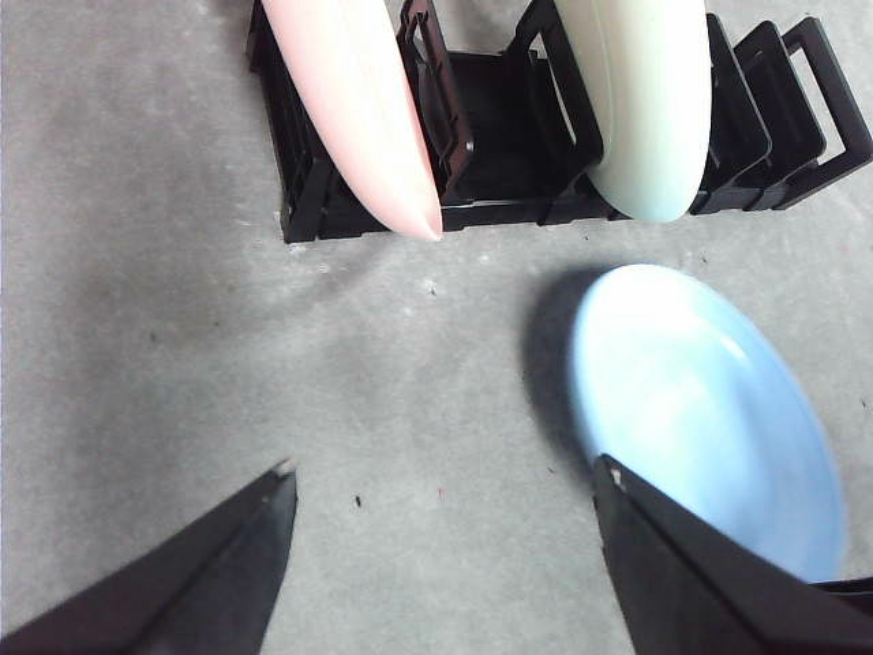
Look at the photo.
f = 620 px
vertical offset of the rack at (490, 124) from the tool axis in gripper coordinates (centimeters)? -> up 5.4 centimeters
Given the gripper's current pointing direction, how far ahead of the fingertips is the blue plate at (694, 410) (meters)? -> roughly 0.251 meters
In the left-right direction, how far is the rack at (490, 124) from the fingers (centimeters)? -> right 2.6 centimeters
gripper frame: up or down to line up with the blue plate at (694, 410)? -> down
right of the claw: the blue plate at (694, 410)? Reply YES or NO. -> YES
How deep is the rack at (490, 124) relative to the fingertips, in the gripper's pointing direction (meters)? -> roughly 0.309 meters
